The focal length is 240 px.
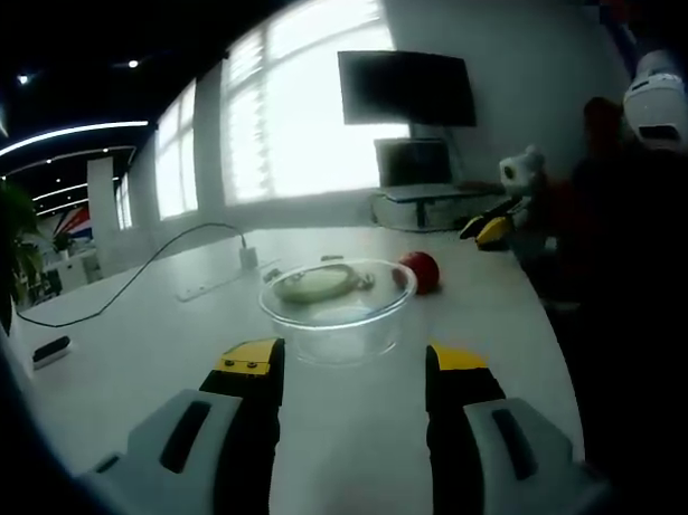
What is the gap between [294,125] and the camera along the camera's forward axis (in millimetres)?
1602

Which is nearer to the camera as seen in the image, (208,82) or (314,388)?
(314,388)

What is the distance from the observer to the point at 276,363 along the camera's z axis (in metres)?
0.089

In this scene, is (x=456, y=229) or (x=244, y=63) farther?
(x=244, y=63)

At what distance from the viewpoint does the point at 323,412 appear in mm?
156

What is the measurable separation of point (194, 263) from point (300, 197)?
1168 millimetres

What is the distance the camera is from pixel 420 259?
1.100 feet

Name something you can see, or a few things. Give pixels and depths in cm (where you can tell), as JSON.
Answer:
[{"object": "lid", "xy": [320, 283]}, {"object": "monitor", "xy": [407, 88], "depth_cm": 82.2}, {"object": "tomato", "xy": [421, 270]}, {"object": "bowl", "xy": [339, 307], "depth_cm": 31.0}]

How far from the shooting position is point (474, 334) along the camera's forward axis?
0.732 feet

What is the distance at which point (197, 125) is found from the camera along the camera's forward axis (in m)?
2.249

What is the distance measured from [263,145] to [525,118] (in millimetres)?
1945

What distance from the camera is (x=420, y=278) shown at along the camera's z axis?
328mm

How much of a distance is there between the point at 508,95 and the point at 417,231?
1003mm

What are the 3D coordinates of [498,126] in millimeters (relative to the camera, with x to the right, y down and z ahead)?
(814, -682, 910)

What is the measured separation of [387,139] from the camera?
3.137ft

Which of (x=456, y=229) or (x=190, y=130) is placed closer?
(x=456, y=229)

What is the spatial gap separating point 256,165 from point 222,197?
0.630 meters

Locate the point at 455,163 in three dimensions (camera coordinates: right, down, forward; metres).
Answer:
(0.583, -0.486, 1.067)
